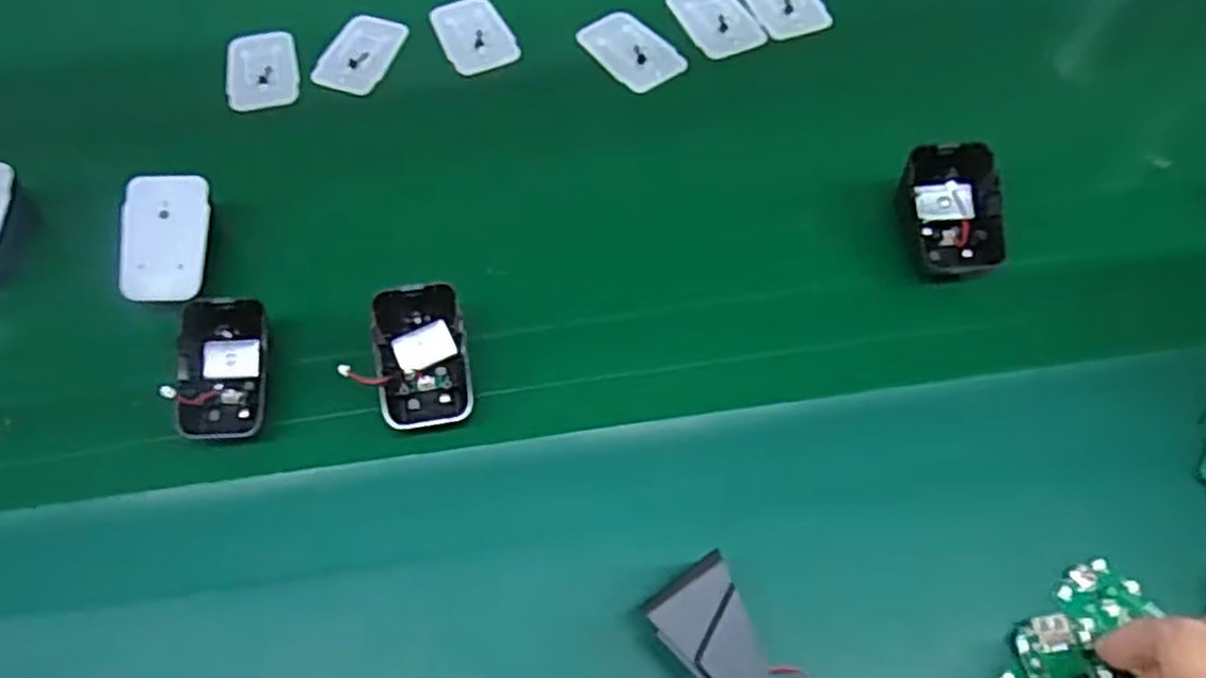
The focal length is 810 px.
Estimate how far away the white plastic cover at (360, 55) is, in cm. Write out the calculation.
Endpoints: (380, 18), (337, 91)
Real size ~ 5.7 cm
Apparent size = sqrt((380 - 337)**2 + (91 - 18)**2) = 85 px
Distance from the camera = focal length * real size / apparent size = 810 * 5.7 / 85 = 54.3 cm
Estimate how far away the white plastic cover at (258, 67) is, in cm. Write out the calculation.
Endpoints: (262, 32), (262, 110)
Real size ~ 5.2 cm
Apparent size = 110 - 32 = 78 px
Distance from the camera = focal length * real size / apparent size = 810 * 5.2 / 78 = 54.0 cm
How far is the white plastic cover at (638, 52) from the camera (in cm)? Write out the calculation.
Endpoints: (599, 18), (664, 83)
Real size ~ 6.0 cm
Apparent size = sqrt((664 - 599)**2 + (83 - 18)**2) = 92 px
Distance from the camera = focal length * real size / apparent size = 810 * 6.0 / 92 = 52.8 cm
